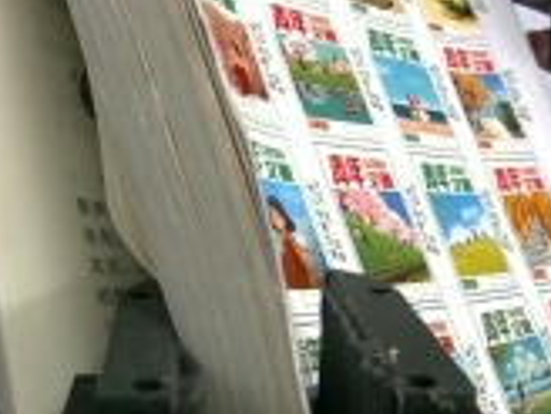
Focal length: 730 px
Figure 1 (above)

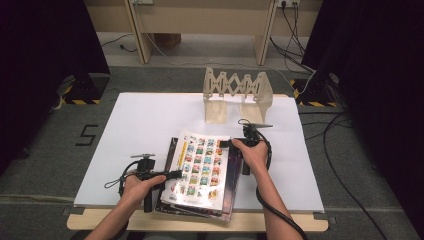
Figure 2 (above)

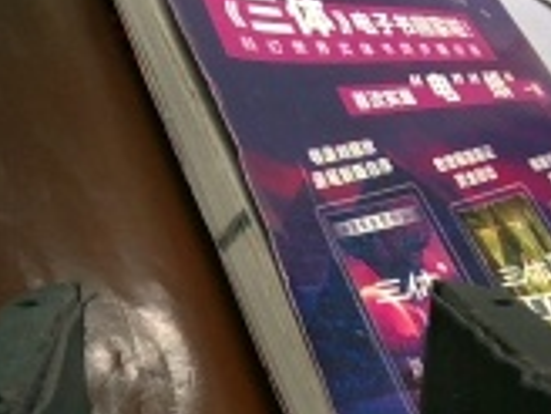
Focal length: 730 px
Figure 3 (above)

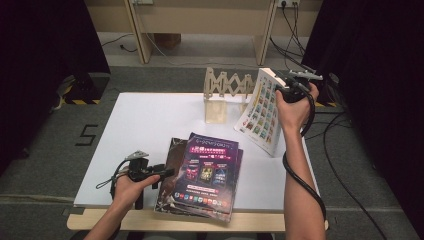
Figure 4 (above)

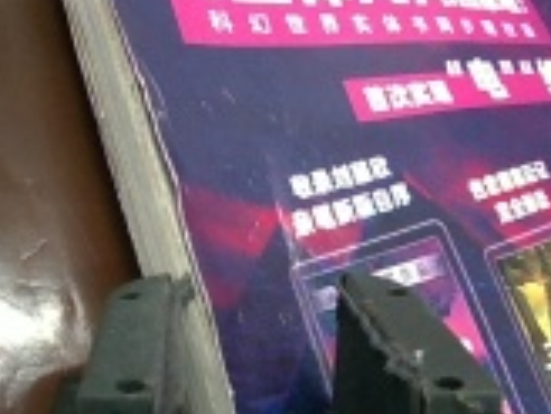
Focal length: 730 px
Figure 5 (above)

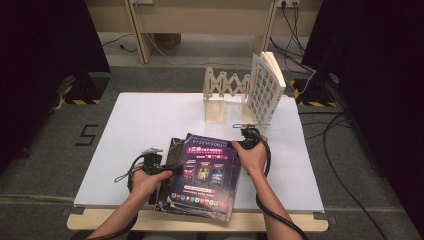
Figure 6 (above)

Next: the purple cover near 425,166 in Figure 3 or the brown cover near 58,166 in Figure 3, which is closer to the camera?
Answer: It looks like the brown cover is nearer.
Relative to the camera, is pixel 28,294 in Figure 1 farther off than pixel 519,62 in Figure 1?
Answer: No
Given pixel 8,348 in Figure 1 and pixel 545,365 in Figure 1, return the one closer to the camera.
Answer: Going with pixel 8,348 in Figure 1.
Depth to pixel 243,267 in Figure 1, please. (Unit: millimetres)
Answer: The camera is 89 mm from pixel 243,267 in Figure 1.
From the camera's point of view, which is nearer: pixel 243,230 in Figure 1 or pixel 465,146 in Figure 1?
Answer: Pixel 243,230 in Figure 1 is in front.
